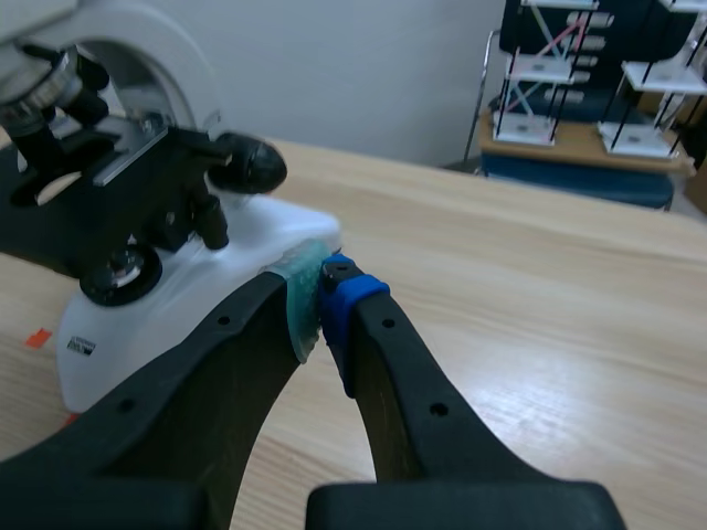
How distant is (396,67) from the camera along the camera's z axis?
4.291ft

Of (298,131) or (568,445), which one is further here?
(298,131)

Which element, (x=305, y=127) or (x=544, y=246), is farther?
(x=305, y=127)

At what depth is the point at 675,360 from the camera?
39.1 cm

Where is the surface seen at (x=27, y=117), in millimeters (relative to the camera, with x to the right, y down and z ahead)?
(-195, -85, 249)

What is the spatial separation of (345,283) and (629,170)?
118.2cm

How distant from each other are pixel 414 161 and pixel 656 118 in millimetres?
753

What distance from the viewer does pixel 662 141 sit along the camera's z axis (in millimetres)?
1065

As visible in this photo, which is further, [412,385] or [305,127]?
[305,127]

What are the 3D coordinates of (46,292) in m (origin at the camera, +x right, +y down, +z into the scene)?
(-0.337, 0.031, 0.459)

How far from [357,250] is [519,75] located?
765mm

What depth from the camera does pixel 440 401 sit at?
2.68 inches

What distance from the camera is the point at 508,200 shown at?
0.544m

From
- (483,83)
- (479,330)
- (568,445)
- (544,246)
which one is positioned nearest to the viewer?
(568,445)

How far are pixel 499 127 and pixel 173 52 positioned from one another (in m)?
1.005

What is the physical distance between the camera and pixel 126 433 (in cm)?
5.9

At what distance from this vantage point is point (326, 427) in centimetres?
35.7

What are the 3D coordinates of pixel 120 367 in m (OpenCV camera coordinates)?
(-0.194, 0.085, 0.348)

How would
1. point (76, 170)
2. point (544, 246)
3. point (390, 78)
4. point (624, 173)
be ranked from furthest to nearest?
point (390, 78) → point (624, 173) → point (544, 246) → point (76, 170)

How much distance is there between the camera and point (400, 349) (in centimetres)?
8.1

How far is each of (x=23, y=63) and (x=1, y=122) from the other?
0.043 meters

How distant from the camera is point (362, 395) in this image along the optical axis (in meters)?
0.097

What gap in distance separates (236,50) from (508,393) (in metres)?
1.066
